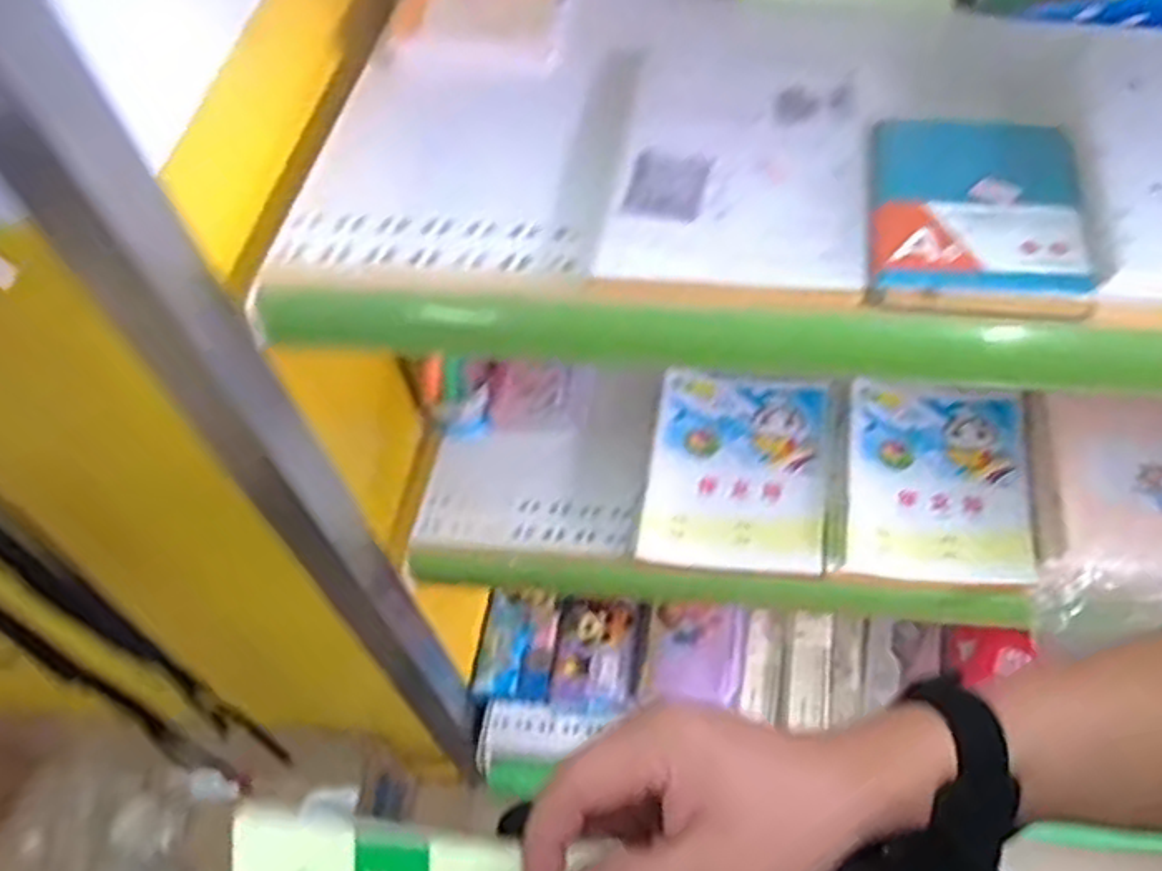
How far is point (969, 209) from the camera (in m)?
0.502
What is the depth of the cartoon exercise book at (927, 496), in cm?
74.6
